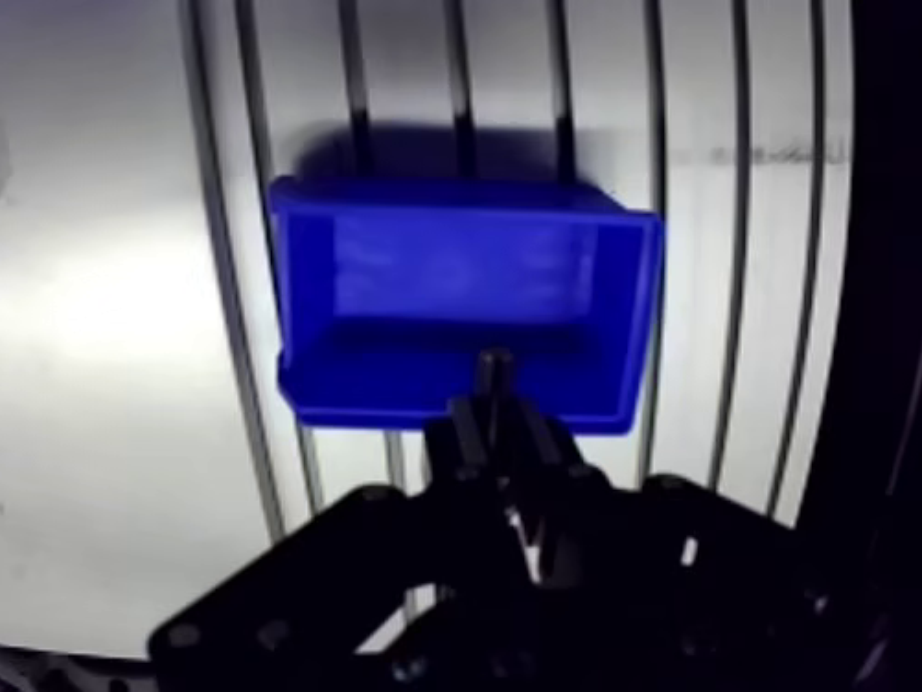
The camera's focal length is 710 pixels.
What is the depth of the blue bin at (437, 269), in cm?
32.5
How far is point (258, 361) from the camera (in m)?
0.385
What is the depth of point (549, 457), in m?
0.145
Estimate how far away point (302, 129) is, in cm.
33.4
